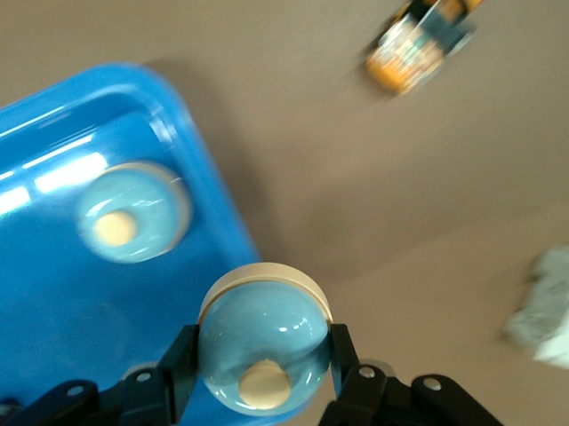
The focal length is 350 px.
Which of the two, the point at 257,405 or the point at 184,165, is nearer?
the point at 257,405

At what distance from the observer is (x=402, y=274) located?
256 mm

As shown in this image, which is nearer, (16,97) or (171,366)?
(171,366)

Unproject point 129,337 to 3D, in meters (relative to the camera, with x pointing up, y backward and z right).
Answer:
(-0.095, -0.262, -0.121)

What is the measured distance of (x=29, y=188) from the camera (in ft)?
0.734

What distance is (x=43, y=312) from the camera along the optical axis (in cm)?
25.2

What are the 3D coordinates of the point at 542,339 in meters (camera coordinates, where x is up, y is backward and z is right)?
(-0.091, -0.247, 0.186)

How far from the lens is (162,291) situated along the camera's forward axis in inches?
9.88

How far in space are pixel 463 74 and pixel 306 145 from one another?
10.8 cm

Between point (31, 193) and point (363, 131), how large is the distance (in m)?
0.222

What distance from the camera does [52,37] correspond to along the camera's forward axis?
20.0cm

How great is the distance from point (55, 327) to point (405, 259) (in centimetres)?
26.7

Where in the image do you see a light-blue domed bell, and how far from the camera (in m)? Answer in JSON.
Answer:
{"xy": [264, 342], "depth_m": 0.127}

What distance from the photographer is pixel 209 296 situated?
0.149 m

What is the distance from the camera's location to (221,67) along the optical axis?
8.21 inches

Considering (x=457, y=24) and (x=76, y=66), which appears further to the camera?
(x=76, y=66)

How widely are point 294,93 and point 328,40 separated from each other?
37mm

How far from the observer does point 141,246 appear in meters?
0.199
